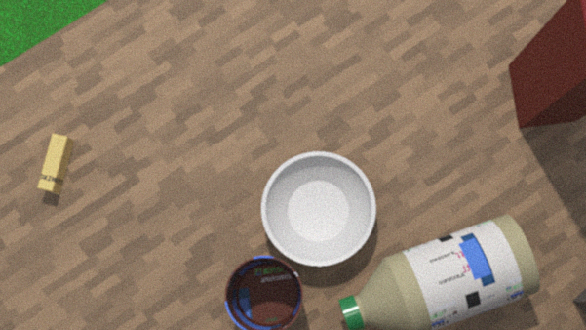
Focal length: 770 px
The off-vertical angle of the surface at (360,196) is 39°.
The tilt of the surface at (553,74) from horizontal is 90°.
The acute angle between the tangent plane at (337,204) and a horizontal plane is 0°.
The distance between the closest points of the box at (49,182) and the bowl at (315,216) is 181 millimetres.
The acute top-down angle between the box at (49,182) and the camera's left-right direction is 77°.
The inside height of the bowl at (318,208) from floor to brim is 25 millimetres.
